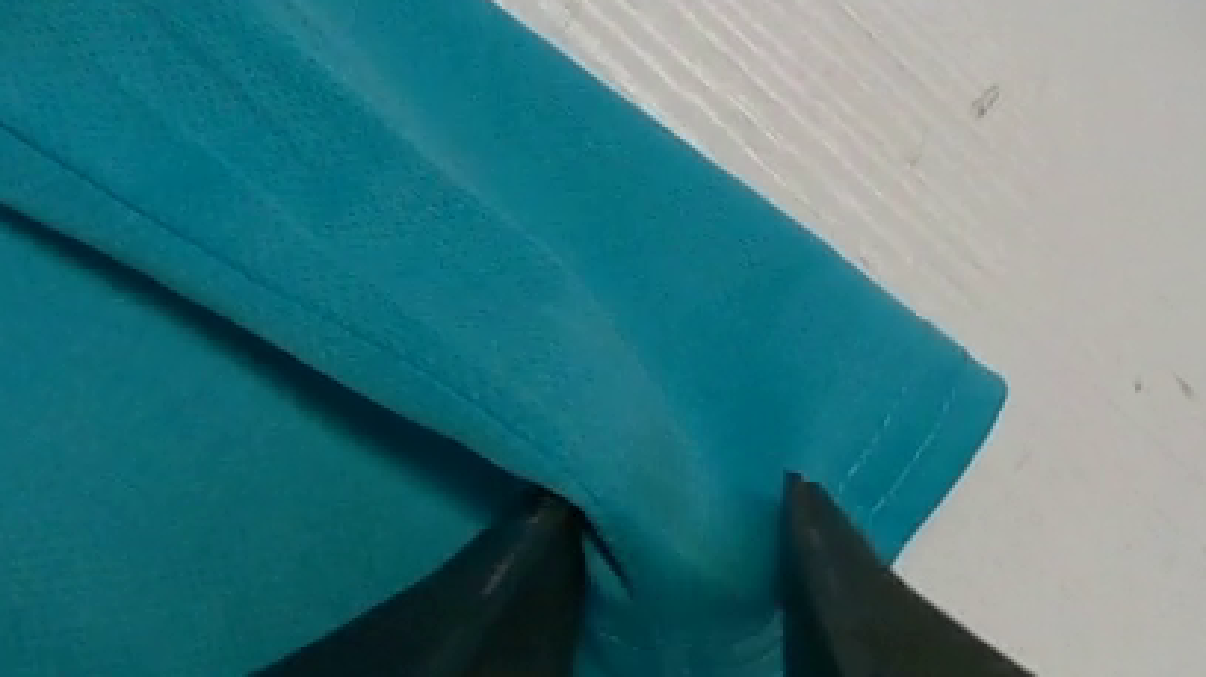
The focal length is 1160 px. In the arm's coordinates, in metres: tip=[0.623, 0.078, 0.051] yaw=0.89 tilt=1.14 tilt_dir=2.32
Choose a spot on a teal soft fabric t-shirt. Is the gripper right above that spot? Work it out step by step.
Teal soft fabric t-shirt: pixel (217, 258)
Spot straight below the gripper: (668, 514)
Gap right in the picture ≈ -0.059 m
Gap up in the picture ≈ 0.030 m
Picture right, in the arm's axes = (cos(yaw), sin(yaw)) = (cos(0.89), sin(0.89)) = (0.629, 0.777)
Picture up, in the arm's axes = (-sin(yaw), cos(yaw)) = (-0.777, 0.629)
Move = gap right × picture right + gap up × picture up = -0.059 × (0.629, 0.777) + 0.030 × (-0.777, 0.629) = (-0.060, -0.027) m
Goal = tip + move = (0.623, 0.078) + (-0.060, -0.027) = (0.563, 0.051) m
Distance to move = √((-0.060)² + (-0.027)²) = 0.066 m
Lined up (within 0.02 m)? 0.066 ≥ 0.02, so no
